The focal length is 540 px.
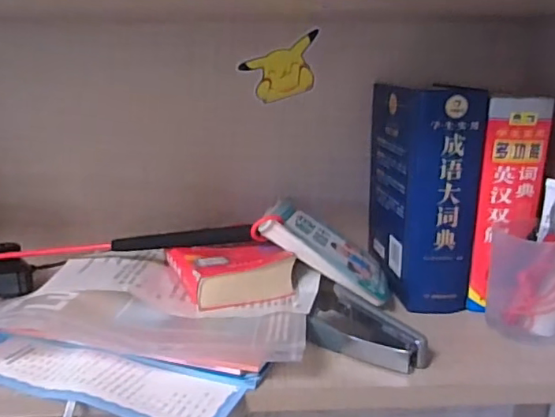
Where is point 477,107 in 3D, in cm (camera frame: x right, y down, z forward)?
(18.2, -9.1, 49.3)

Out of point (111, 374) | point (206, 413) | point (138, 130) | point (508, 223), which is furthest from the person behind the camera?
point (138, 130)

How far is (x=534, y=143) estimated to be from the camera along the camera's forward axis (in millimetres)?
500

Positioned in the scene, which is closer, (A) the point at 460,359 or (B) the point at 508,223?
(A) the point at 460,359

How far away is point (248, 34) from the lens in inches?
23.82

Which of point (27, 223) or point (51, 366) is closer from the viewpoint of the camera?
point (51, 366)

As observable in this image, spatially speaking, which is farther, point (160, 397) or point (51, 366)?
point (51, 366)

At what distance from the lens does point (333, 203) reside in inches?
25.79

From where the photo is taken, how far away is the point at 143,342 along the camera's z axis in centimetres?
41.4

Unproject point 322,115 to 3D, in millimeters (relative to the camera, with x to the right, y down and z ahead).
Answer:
(52, -108, 634)

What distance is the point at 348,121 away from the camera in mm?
636

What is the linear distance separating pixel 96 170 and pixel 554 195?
1.606 feet

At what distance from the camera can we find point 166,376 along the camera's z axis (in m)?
0.428

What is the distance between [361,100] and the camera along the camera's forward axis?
2.061 feet

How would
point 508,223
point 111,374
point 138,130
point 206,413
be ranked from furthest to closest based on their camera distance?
point 138,130
point 508,223
point 111,374
point 206,413

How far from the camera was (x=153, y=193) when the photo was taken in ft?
2.131

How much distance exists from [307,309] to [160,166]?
0.276 m

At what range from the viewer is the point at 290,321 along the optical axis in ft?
1.483

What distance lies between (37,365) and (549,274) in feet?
1.425

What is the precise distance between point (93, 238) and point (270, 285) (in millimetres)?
260

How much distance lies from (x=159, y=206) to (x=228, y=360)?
28.2cm

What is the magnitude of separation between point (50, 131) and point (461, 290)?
0.488 m

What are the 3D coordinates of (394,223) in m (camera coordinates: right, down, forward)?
(0.124, 0.016, 0.574)
